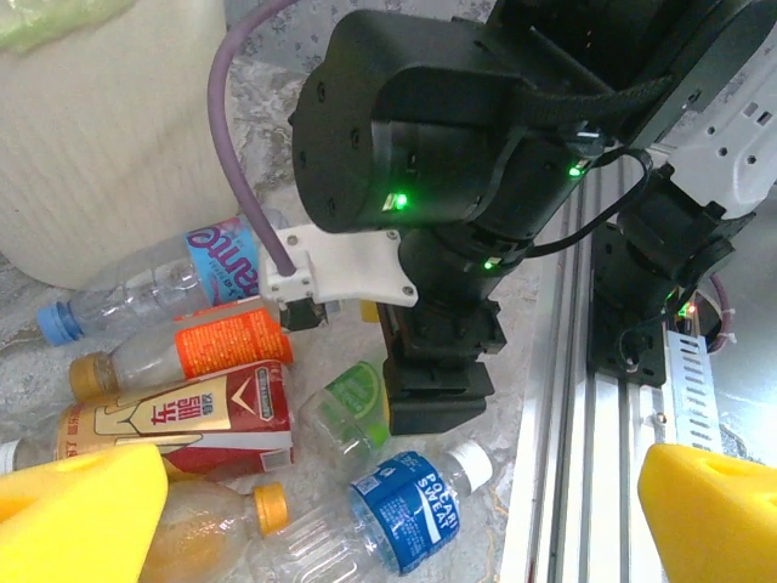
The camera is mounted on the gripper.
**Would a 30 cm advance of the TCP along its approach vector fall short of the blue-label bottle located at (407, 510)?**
No.

